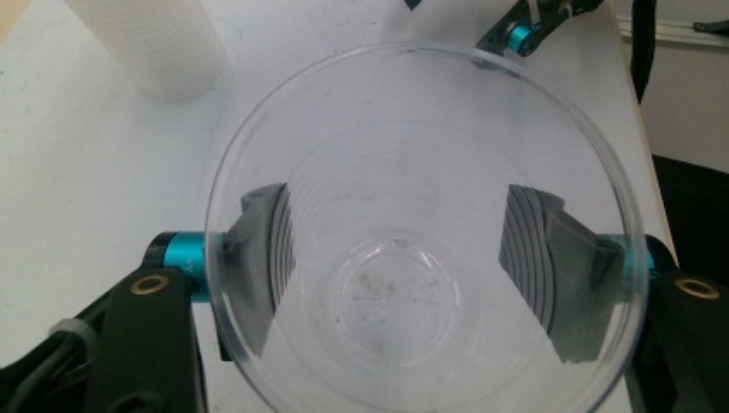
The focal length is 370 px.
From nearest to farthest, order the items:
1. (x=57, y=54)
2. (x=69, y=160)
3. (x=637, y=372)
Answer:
(x=637, y=372)
(x=69, y=160)
(x=57, y=54)

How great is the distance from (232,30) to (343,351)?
29.1cm

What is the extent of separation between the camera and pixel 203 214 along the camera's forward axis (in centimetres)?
24.5

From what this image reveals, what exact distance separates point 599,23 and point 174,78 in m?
0.336

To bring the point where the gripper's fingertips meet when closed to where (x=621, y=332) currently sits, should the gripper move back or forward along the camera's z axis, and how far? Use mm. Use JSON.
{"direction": "back", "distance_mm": 52}

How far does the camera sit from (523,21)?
221mm

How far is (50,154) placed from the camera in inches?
10.52

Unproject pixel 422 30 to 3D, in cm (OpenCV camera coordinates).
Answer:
(4.7, -14.5, 30.6)

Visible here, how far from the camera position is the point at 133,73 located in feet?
0.861

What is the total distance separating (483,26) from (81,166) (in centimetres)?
32.3

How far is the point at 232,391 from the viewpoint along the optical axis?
0.202 meters

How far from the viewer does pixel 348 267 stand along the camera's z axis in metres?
0.137

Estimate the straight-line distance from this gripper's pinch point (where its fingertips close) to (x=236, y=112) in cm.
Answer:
21.0

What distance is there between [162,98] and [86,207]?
94 mm

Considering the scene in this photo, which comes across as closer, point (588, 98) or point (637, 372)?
point (637, 372)

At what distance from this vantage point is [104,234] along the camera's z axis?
241mm

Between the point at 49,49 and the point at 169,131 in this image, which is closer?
the point at 169,131

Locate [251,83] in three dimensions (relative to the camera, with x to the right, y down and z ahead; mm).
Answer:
(-87, -95, 288)

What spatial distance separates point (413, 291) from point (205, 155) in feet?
0.639

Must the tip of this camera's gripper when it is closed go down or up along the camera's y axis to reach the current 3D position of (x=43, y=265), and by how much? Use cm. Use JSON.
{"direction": "down", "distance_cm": 3.0}

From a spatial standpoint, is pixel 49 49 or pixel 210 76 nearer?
pixel 210 76

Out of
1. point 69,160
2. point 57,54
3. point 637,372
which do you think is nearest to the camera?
point 637,372

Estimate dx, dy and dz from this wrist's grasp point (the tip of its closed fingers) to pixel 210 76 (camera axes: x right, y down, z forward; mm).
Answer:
(-126, -106, 167)

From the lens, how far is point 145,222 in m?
0.244

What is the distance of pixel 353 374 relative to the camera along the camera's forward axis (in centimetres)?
12.0

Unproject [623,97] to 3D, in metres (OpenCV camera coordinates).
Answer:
(0.191, -0.081, 0.274)

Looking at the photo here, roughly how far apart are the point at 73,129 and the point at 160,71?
87 mm
